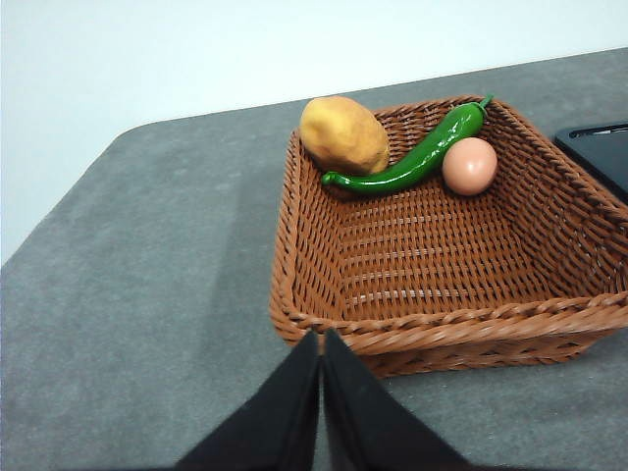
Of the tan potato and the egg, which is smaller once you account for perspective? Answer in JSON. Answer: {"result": "egg"}
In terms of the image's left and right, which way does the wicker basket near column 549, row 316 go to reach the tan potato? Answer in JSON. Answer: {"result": "left"}
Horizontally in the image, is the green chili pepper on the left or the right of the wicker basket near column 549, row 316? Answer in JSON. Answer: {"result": "left"}
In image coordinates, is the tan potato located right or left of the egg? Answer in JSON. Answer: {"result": "left"}
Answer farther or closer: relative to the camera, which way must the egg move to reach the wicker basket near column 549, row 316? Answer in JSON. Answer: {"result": "closer"}
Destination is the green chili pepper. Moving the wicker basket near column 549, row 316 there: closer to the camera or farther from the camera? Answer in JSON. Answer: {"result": "farther"}
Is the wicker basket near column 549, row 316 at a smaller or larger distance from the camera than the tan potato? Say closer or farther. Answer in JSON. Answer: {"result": "closer"}
